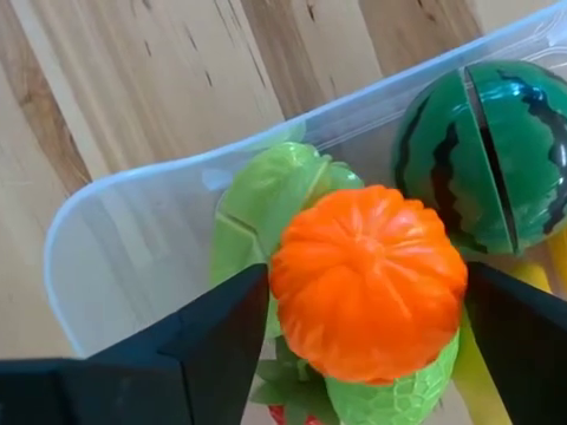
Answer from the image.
**Question:** Which way, left or right in the image, would the striped watermelon at 500,142 be shoved if the orange at 369,289 were pushed straight into it?
**Answer:** right

**Question:** Suppose the orange at 369,289 slid a tiny bit left within the picture. Would its on-screen distance from the striped watermelon at 500,142 grow?
**Answer:** yes

